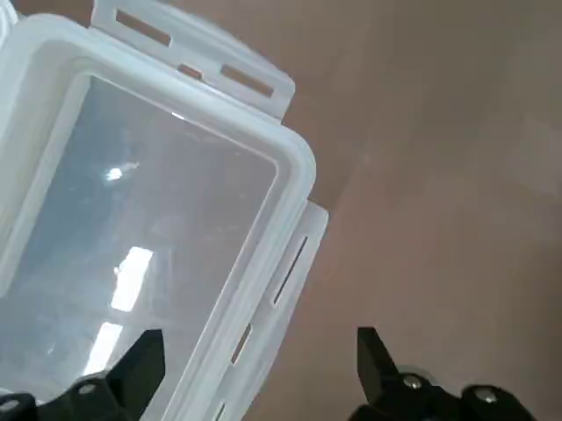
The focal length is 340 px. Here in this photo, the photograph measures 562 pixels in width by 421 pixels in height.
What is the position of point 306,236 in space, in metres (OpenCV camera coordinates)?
(0.020, 0.020, 0.285)

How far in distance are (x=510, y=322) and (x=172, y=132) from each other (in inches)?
14.15

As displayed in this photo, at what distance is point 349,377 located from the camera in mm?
320

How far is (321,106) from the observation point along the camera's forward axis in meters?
0.277

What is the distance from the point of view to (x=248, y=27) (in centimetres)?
26.2

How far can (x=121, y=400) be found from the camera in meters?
0.105

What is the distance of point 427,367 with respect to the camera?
12.91 inches

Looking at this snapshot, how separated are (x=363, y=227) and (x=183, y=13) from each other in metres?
0.223

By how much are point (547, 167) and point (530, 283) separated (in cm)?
11.2

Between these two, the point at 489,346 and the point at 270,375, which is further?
the point at 489,346

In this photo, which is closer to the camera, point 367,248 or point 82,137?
point 82,137

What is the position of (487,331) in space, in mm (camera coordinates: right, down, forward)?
(201, 116, 329)

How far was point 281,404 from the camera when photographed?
316mm

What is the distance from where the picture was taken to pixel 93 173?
261 mm

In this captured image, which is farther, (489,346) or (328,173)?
(489,346)

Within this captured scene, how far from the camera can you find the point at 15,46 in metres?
0.155

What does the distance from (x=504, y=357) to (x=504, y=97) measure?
0.820 ft

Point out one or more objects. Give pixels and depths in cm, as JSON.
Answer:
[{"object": "lid", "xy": [150, 218], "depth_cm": 27.3}]
